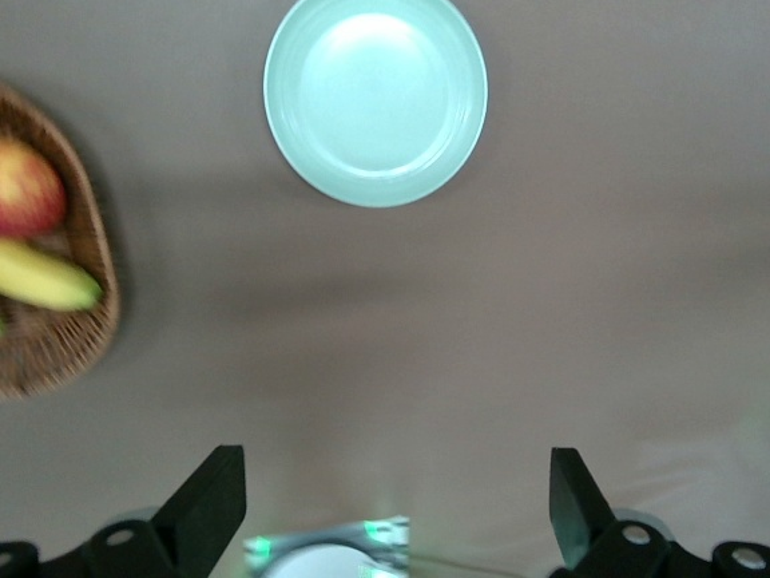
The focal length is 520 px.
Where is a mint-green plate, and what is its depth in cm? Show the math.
Location: (376, 75)
Edge pixels: (264, 88), (487, 88)
Span in pixels = 487 − 264 = 223 px
True span ≈ 19.8 cm
Distance from the camera = focal length × true span / span in pixels = 520 × 19.8 / 223 = 46.2 cm
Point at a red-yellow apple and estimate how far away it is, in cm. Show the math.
Location: (31, 186)
Edge pixels: (33, 149), (33, 234)
Span in pixels = 234 − 149 = 85 px
True span ≈ 6.5 cm
Distance from the camera = focal length × true span / span in pixels = 520 × 6.5 / 85 = 39.8 cm
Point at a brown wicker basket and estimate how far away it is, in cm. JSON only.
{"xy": [48, 347], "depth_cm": 47.1}
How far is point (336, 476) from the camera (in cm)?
61.4
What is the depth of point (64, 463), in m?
0.526
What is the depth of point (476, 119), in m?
0.489
